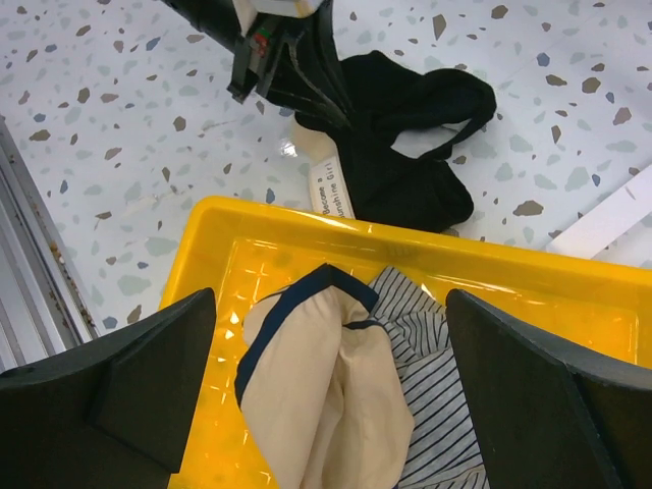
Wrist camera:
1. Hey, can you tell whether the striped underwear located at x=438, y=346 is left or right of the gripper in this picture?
right
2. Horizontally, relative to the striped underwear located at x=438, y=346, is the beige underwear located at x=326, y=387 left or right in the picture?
left
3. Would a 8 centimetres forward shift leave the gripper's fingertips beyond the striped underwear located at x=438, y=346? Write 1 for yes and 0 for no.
1
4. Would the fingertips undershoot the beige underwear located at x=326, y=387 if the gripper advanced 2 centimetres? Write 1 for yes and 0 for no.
0
